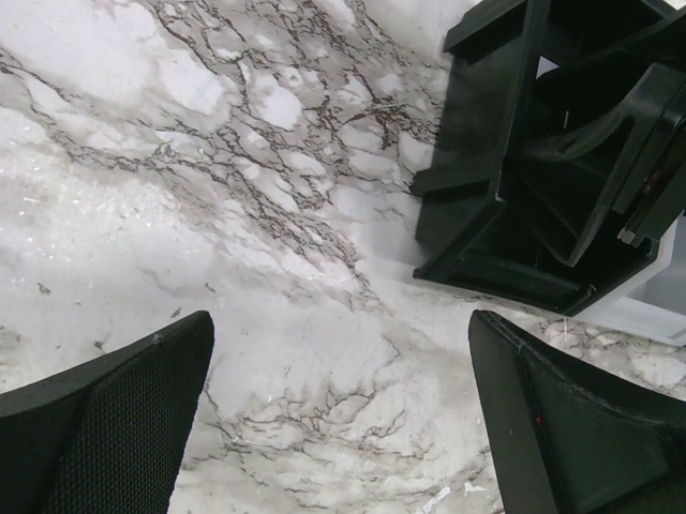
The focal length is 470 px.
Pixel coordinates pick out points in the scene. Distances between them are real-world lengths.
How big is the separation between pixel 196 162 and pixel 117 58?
0.056 metres

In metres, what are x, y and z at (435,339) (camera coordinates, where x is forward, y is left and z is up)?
(0.287, -0.058, -0.052)

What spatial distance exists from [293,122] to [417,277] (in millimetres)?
107

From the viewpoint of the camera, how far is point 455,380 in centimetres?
29.3

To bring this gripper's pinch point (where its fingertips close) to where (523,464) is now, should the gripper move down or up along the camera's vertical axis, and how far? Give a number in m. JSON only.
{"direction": "down", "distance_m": 0.026}

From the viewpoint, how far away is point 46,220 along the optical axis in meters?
0.207

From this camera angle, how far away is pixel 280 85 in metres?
0.246

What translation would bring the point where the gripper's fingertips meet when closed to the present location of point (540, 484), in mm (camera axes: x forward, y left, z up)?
(-57, -41, -26)

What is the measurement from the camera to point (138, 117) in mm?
220

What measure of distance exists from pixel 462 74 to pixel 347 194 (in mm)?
100

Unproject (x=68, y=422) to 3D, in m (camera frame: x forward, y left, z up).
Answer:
(0.076, 0.044, -0.027)

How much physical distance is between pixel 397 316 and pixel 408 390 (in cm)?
4.7

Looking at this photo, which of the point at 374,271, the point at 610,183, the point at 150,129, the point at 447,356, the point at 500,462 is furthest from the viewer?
the point at 447,356

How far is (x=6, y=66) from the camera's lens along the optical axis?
20.1 cm

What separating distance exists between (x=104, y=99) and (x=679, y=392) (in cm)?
47.5

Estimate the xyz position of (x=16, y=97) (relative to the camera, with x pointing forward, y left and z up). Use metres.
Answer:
(0.202, 0.138, 0.067)

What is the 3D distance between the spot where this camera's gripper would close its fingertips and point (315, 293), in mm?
108

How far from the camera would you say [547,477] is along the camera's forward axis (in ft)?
0.290

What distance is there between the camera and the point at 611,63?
228mm

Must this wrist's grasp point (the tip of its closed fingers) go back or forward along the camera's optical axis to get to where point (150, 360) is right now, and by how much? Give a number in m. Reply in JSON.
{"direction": "back", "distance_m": 0.044}

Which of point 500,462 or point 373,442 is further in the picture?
point 373,442

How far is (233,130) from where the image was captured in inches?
9.33

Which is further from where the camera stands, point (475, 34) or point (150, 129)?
point (475, 34)

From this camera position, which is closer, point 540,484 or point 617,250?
point 540,484

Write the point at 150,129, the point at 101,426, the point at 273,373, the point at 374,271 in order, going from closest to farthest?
the point at 101,426, the point at 150,129, the point at 273,373, the point at 374,271

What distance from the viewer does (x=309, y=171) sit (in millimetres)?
253

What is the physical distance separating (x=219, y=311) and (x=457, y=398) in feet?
0.527
